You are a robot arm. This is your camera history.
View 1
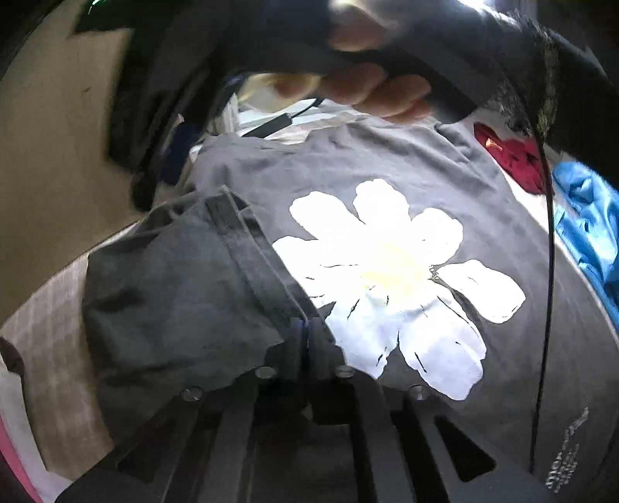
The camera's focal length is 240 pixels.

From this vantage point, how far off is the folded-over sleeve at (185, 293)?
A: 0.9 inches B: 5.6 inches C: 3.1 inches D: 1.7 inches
B
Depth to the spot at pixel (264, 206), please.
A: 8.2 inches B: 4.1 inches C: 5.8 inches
A
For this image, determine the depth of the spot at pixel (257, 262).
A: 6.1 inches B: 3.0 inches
A
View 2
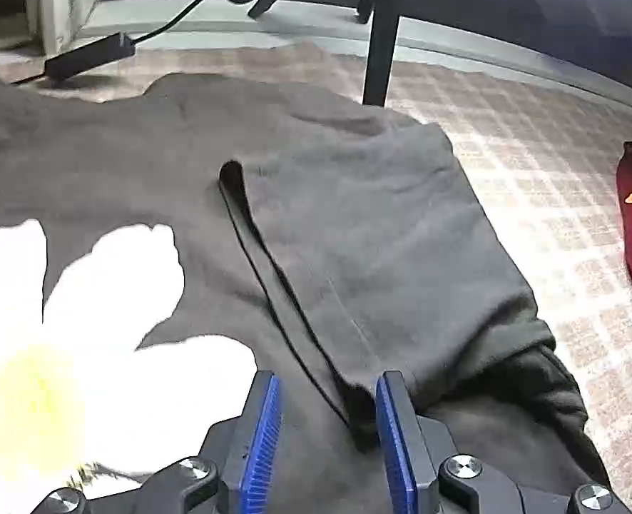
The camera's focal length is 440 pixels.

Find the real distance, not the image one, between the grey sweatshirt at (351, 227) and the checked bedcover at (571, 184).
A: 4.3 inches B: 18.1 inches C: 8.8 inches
C
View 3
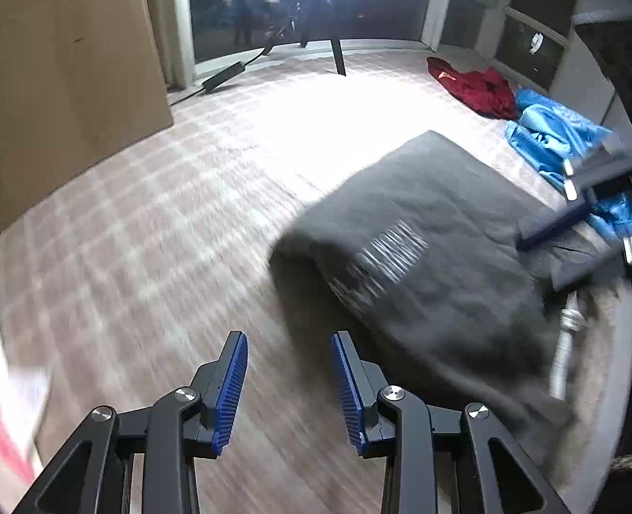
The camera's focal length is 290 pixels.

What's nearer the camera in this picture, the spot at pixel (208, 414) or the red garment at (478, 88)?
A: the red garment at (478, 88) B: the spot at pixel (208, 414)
B
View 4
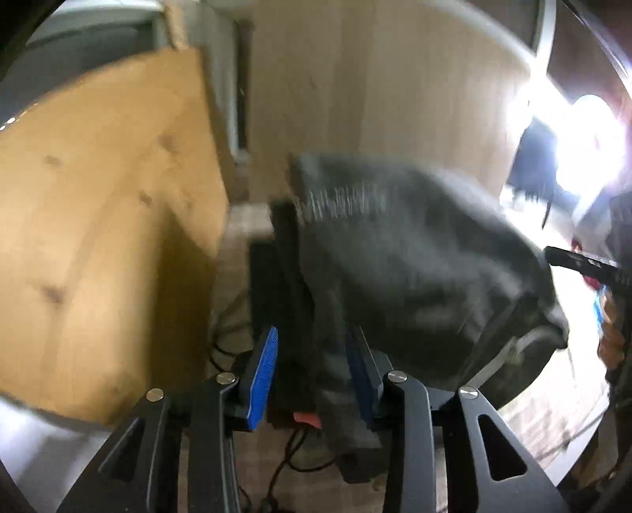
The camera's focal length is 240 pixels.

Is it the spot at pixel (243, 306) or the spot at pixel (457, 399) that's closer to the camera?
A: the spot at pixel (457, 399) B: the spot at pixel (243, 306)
A
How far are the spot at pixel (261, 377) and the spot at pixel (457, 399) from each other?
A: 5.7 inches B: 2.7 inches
B
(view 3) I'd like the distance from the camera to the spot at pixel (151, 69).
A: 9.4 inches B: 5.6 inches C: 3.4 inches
A
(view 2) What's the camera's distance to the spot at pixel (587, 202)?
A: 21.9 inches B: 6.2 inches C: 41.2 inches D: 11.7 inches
D
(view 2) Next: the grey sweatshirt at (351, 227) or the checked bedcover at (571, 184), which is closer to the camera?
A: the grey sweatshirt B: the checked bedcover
A
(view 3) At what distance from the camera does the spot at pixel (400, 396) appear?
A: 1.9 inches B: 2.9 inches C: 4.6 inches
B
